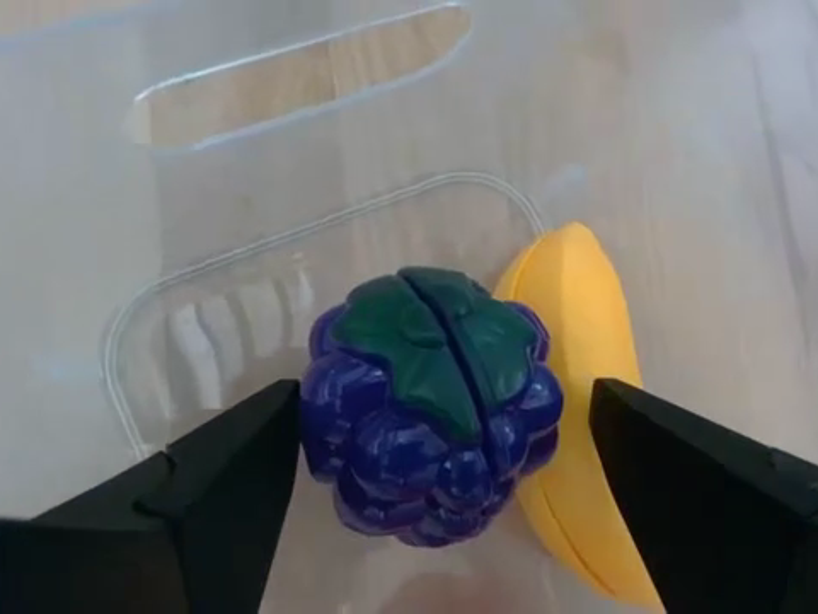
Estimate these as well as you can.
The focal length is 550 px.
left or right of the jaws: the banana seen at (561,280)
Right
depth from camera for the banana seen at (561,280)
A rough figure will do. Don't use digits.
Twelve centimetres
In the eye-in-hand camera, how far vertically is the banana seen at (561,280) from the gripper's approach line? A rough figure will do. Don't use digits.
Two centimetres up
